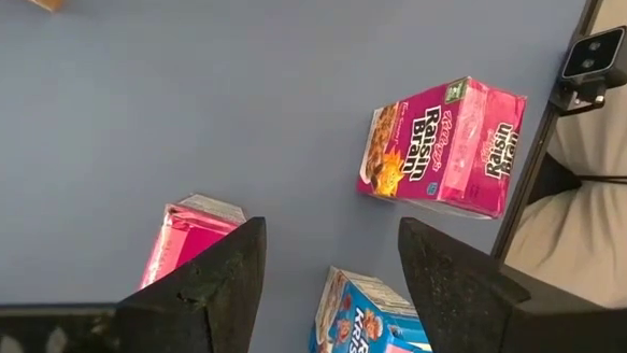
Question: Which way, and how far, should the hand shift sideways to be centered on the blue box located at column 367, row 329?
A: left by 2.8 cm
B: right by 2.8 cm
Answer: B

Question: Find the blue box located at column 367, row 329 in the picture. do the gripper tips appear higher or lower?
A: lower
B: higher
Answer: B

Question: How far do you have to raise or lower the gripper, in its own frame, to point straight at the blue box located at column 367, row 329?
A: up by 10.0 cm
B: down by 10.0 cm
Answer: B

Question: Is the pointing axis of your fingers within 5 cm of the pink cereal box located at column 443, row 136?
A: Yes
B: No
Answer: B

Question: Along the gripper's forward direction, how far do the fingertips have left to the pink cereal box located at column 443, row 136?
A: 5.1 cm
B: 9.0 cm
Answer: B

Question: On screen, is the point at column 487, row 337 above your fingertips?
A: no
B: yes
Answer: A

